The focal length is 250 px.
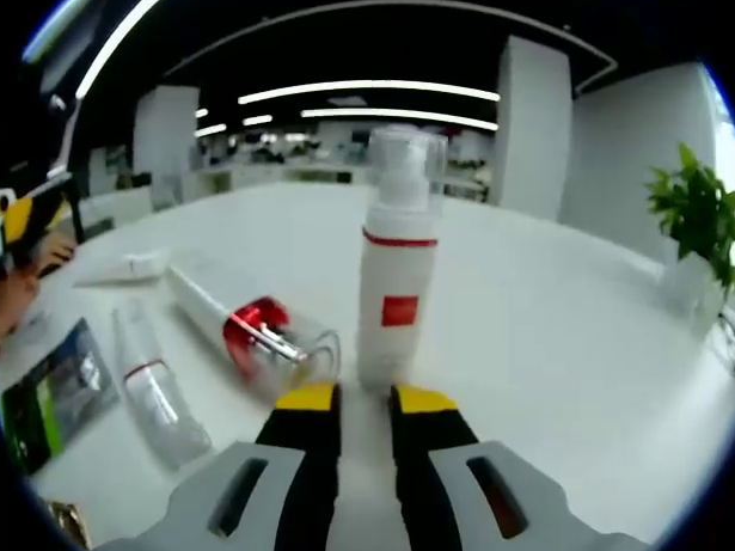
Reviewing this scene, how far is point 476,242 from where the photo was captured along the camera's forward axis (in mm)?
397

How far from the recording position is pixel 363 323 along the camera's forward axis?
0.112m

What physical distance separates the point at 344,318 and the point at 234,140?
489.5cm

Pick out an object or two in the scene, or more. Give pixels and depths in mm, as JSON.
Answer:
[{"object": "upright white pump bottle", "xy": [397, 287], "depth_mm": 100}]

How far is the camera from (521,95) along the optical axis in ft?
5.859

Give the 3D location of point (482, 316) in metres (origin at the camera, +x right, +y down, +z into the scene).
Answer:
(0.101, 0.036, 0.206)

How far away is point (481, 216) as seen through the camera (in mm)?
610

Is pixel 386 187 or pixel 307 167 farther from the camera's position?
pixel 307 167

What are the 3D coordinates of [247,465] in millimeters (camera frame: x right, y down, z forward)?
(-33, 53, 50)

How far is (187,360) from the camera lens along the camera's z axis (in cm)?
12.5

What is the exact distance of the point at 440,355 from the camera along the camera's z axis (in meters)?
0.163

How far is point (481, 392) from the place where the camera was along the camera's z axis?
0.134 m

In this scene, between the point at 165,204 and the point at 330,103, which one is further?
the point at 330,103

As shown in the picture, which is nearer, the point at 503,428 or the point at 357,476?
the point at 357,476

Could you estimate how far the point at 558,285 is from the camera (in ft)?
0.913

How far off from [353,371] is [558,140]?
300.8 centimetres

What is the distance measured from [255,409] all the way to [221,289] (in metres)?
0.074

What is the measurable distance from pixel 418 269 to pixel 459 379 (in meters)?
0.090
